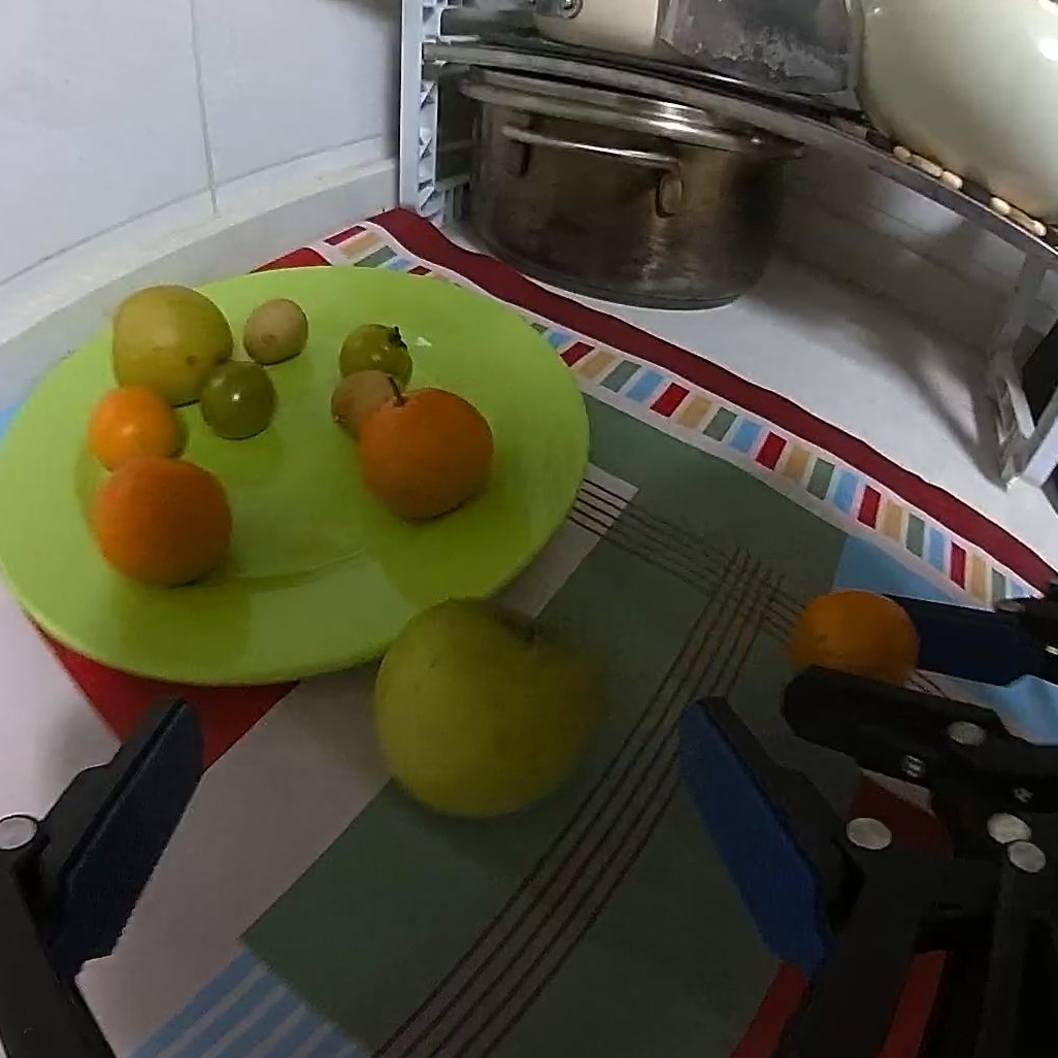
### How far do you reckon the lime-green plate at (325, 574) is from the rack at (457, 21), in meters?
roughly 0.330 m

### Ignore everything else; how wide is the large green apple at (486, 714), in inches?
roughly 1.8 in

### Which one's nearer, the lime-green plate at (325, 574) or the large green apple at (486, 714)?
the large green apple

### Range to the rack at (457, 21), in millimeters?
roughly 285 mm

